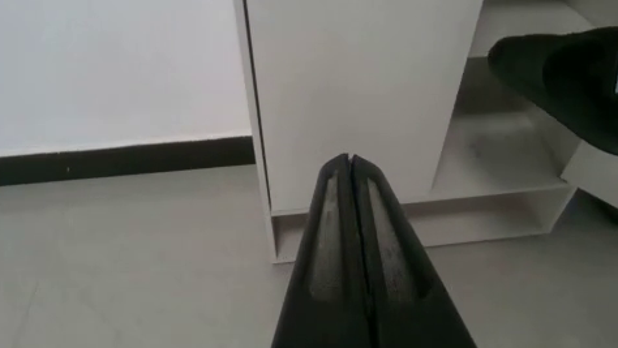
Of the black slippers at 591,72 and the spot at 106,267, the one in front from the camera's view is the black slippers at 591,72.
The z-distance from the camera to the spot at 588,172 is 510 mm.
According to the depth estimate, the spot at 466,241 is 624 mm from the camera.
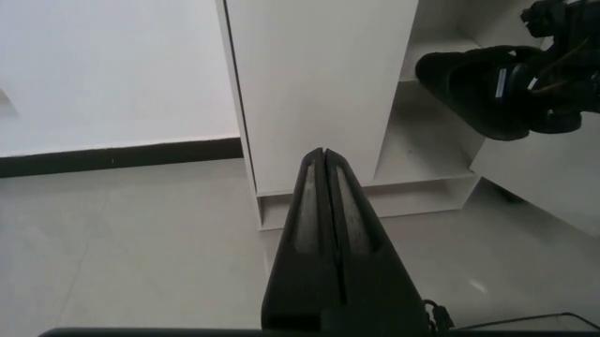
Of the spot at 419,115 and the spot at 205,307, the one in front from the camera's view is the spot at 205,307.
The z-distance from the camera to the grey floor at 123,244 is 571 mm.
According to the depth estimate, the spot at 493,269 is 562 mm from the camera.
